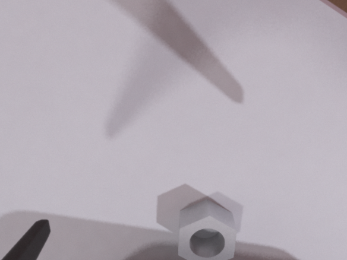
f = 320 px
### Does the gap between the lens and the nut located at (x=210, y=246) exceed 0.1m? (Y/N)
Y

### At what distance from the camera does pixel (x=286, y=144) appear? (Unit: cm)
Looks like 14.1cm.

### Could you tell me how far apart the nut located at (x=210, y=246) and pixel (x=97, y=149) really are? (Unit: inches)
Looks like 2.8in.

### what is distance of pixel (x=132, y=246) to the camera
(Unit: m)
About 0.162m from the camera.

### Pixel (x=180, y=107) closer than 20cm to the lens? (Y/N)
Y

